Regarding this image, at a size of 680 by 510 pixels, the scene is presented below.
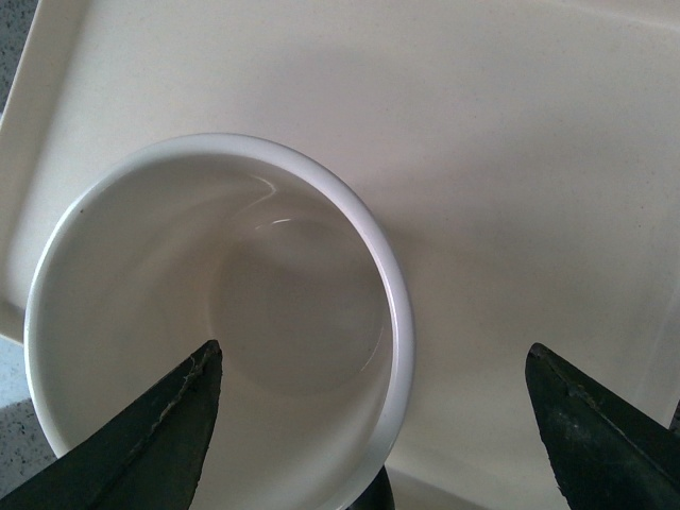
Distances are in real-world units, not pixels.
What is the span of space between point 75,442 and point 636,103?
8.58 inches

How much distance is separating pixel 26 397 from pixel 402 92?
22.3 cm

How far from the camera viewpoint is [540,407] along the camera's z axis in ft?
0.31

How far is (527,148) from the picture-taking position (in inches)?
6.65

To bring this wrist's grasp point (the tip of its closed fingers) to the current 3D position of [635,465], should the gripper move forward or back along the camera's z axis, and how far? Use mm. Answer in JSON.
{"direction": "back", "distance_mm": 33}

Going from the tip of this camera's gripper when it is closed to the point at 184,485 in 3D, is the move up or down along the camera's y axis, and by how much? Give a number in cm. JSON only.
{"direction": "down", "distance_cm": 2.1}

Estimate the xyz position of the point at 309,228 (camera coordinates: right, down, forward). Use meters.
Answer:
(-0.013, -0.013, 0.179)

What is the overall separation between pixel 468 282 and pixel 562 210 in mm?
46

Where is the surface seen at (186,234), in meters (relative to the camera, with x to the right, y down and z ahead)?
(-0.052, -0.009, 0.144)

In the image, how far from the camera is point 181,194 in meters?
0.12

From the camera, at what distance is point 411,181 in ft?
0.57

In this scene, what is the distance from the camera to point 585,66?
16.7 cm

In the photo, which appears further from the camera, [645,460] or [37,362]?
[37,362]

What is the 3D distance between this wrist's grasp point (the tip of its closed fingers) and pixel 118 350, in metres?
0.07

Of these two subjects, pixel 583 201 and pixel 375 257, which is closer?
pixel 375 257

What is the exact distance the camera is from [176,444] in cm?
7.7

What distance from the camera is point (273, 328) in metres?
0.18

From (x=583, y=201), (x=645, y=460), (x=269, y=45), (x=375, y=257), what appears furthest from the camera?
(x=269, y=45)

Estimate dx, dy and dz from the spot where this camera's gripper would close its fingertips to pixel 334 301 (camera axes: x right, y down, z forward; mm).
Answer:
(-10, -6, 75)

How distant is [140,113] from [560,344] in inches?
8.15

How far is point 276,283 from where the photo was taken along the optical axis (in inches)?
7.03

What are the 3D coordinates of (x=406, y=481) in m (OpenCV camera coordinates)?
(0.026, 0.088, 0.167)

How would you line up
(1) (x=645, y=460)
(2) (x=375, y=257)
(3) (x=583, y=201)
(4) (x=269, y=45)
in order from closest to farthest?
(1) (x=645, y=460), (2) (x=375, y=257), (3) (x=583, y=201), (4) (x=269, y=45)

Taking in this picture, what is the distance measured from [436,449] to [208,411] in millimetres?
109

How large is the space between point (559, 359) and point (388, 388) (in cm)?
3.8

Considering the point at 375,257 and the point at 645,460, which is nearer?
the point at 645,460

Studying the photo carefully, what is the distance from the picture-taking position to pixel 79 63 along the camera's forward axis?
0.662 feet
